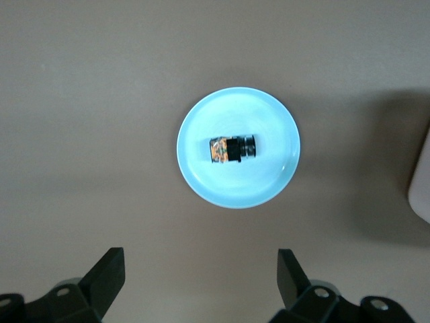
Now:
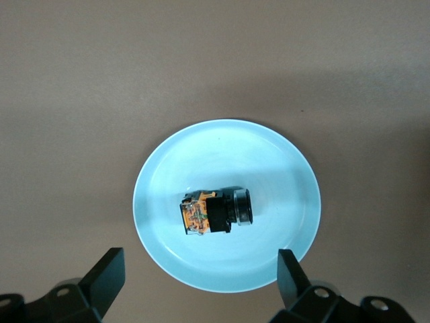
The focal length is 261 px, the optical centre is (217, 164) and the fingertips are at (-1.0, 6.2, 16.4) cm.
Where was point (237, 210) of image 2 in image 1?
[246, 147]
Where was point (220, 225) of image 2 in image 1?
[235, 156]
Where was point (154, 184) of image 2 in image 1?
[190, 131]
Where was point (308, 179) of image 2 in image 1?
[293, 130]
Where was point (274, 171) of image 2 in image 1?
[270, 124]
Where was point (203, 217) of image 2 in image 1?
[224, 151]
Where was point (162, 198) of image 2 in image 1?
[195, 141]
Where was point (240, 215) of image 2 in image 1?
[248, 150]
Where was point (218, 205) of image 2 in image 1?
[234, 143]
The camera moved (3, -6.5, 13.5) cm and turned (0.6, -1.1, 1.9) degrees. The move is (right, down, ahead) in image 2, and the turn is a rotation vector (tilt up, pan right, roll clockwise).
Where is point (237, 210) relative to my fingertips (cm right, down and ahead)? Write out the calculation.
Same point in image 1: (246, 147)
Lens distortion: small
Corrected for the turn = (246, 147) rotated by (-0.6, 1.1, -1.9) degrees = (251, 149)
Shift in y = 149 - 210 = -61 px
Pixels from centre = 149 - 164 = -15 px
Depth = (focal length * move down - pixels from centre * move ahead) / shift = (261 * (-6.5) - (-15) * 13.5) / (-61) = (-1696.5 - (-202.5)) / (-61) = -1494 / (-61) = 24.5 cm
Right of the camera = (x - centre x) * depth / focal length = (237 - 217) * 24.5 / 261 = 1.9 cm
Down from the camera = (y - centre y) * depth / focal length = (210 - 164) * 24.5 / 261 = 4.3 cm
Offset = (right, down, depth) - fingertips = (1.9, 4.3, 24.5) - (-1.0, 6.2, 16.4) = (2.9, -1.9, 8.1) cm
Between the fingers? no
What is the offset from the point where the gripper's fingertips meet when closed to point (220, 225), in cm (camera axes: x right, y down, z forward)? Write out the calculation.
Same point in image 1: (235, 156)
Lens distortion: small
Corrected for the turn = (235, 156) rotated by (-0.6, 1.1, -1.9) degrees = (240, 158)
Shift in y = 158 - 225 = -67 px
Pixels from centre = 158 - 164 = -6 px
Depth = (focal length * move down - pixels from centre * move ahead) / shift = (261 * (-6.5) - (-6) * 13.5) / (-67) = (-1696.5 - (-81)) / (-67) = -1615.5 / (-67) = 24.1 cm
Right of the camera = (x - centre x) * depth / focal length = (220 - 217) * 24.1 / 261 = 0.3 cm
Down from the camera = (y - centre y) * depth / focal length = (225 - 164) * 24.1 / 261 = 5.6 cm
Offset = (right, down, depth) - fingertips = (0.3, 5.6, 24.1) - (-1.0, 6.2, 16.4) = (1.3, -0.6, 7.7) cm
Between the fingers? no
